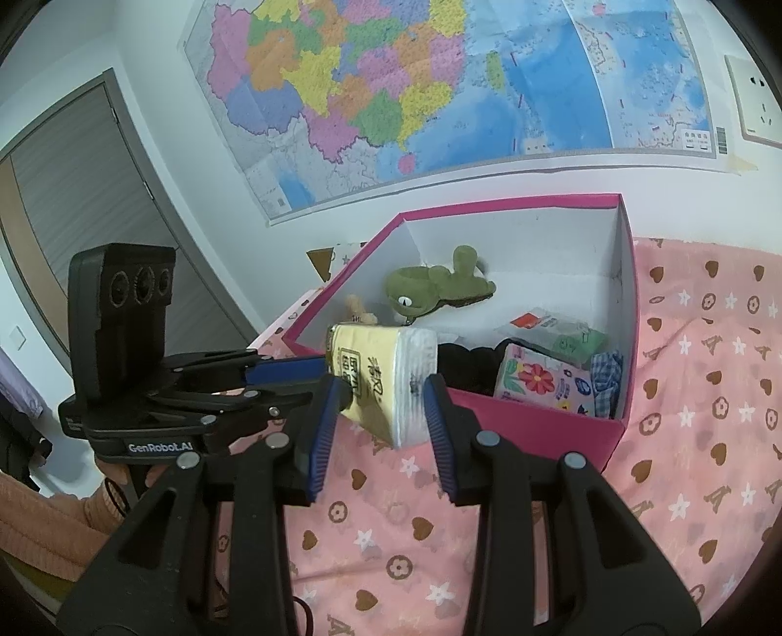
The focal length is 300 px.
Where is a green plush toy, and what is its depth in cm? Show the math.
Location: (419, 290)
Edges: (390, 303), (474, 271)
Size in pixels = √((474 - 390)² + (303 - 271)²) = 90 px
Real size ≈ 10.5 cm
Distance = focal length · real size / size in pixels = 300 · 10.5 / 90 = 35.0 cm
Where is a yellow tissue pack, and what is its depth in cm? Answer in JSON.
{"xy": [384, 396], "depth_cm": 12.4}
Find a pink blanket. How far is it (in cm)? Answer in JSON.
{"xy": [381, 555], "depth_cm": 17.6}
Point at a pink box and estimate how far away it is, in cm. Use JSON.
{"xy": [560, 252], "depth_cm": 28.7}
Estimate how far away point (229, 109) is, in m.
0.505
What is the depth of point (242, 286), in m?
1.254
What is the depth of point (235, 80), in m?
0.432
